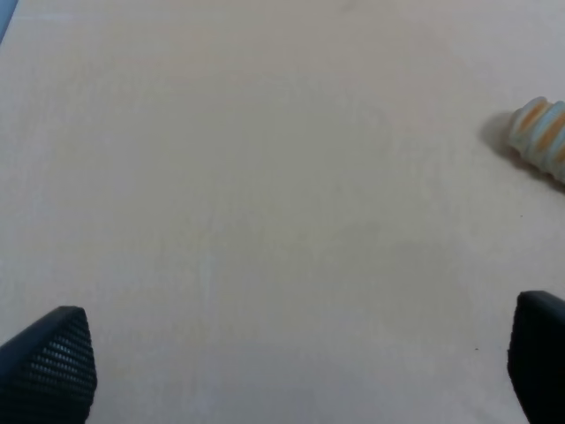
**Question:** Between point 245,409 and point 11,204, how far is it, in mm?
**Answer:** approximately 245 millimetres

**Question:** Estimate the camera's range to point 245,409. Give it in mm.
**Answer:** approximately 345 millimetres

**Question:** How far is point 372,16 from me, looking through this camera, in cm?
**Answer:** approximately 56.1 centimetres

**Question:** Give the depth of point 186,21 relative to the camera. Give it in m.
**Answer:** approximately 0.550 metres

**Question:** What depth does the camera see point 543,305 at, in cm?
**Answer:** approximately 11.1 centimetres

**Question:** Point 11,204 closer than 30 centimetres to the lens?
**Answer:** no

